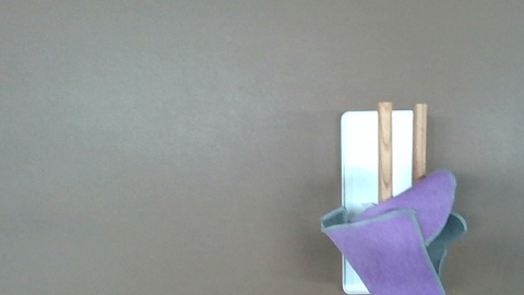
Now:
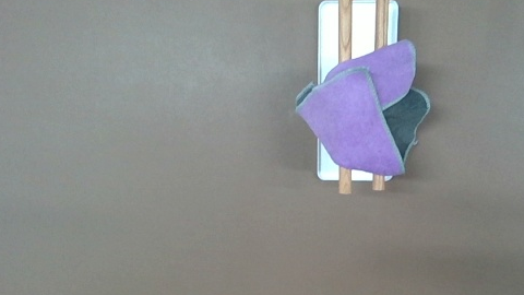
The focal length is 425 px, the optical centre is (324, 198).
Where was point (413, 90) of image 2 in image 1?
[451, 215]
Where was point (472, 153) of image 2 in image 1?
[500, 260]
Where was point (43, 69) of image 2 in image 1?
[38, 182]
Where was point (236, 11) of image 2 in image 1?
[253, 120]
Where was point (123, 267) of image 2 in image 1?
out of view
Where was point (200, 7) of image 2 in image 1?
[214, 116]
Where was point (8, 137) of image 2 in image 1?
out of view
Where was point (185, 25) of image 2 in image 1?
[197, 135]
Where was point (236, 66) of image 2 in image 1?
[253, 177]
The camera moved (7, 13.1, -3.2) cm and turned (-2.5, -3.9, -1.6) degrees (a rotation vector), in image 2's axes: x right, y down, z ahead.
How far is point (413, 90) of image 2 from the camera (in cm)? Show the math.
Match in image 1: (451, 215)
Lens distortion: small
Corrected for the turn = (451, 215) rotated by (2.5, 3.9, 1.6) degrees = (483, 201)
Parallax in y = 201 - 90 = 111 px
Pixels from centre = 201 - 198 = 3 px
Depth = (focal length × move down - pixels from centre × move ahead) / parallax = (425 × 13.1 - 3 × (-3.2)) / 111 = (5567.5 - (-9.6)) / 111 = 5577.1 / 111 = 50.2 cm
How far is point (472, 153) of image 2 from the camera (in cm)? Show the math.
Match in image 1: (500, 260)
Lens distortion: small
Corrected for the turn = (500, 260) rotated by (2.5, 3.9, 1.6) degrees = (532, 248)
Parallax in y = 248 - 153 = 95 px
Pixels from centre = 248 - 198 = 50 px
Depth = (focal length × move down - pixels from centre × move ahead) / parallax = (425 × 13.1 - 50 × (-3.2)) / 95 = (5567.5 - (-160)) / 95 = 5727.5 / 95 = 60.3 cm
